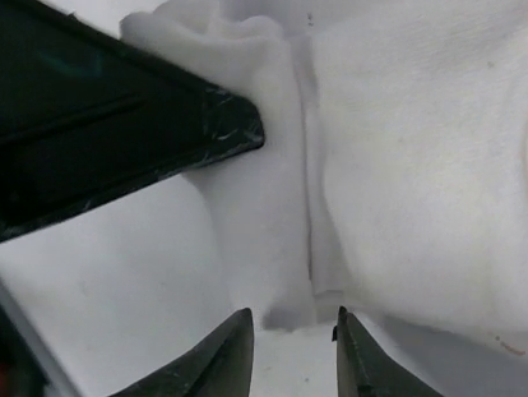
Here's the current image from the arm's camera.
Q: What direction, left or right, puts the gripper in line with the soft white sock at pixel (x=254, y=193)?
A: left
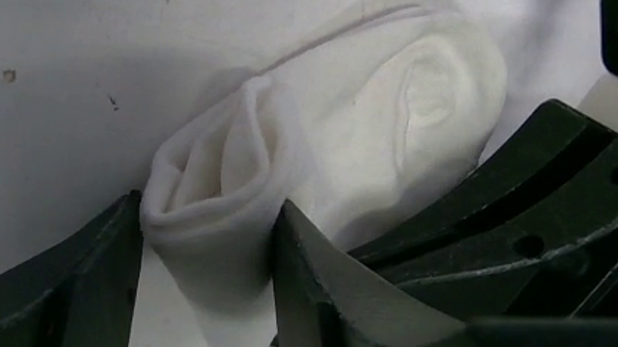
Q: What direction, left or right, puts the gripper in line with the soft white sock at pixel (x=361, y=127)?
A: right
